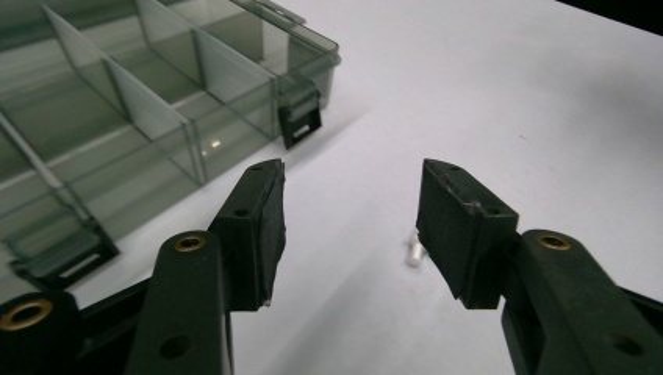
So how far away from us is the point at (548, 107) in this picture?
about 252 mm

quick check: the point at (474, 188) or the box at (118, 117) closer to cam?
the point at (474, 188)

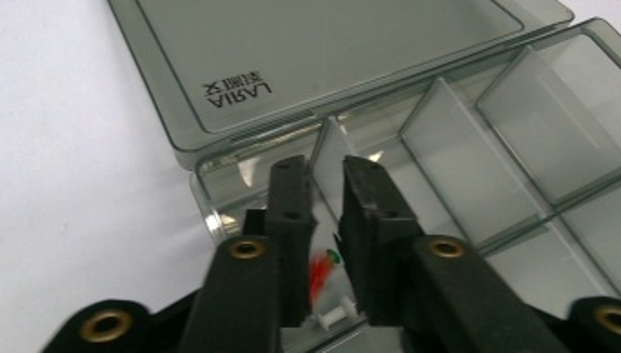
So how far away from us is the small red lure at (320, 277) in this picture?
about 149 mm

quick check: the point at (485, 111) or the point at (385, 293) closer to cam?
the point at (385, 293)

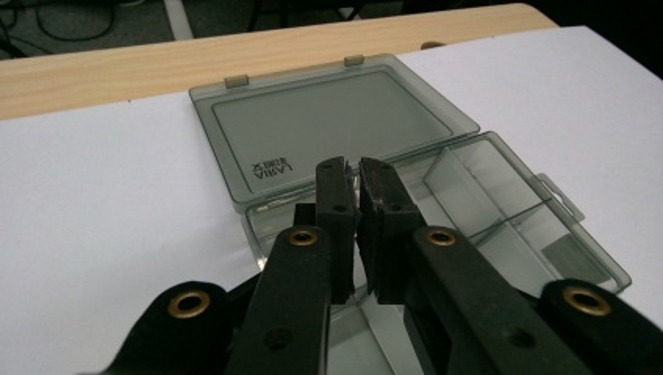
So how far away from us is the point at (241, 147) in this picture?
about 245 mm

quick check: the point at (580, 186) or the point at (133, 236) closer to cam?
the point at (133, 236)

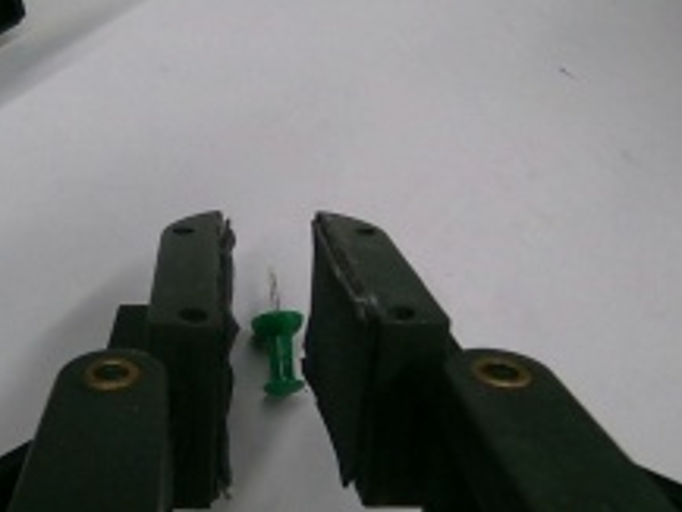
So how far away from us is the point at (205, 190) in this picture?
about 132 mm

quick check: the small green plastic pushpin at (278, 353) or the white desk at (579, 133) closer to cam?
the small green plastic pushpin

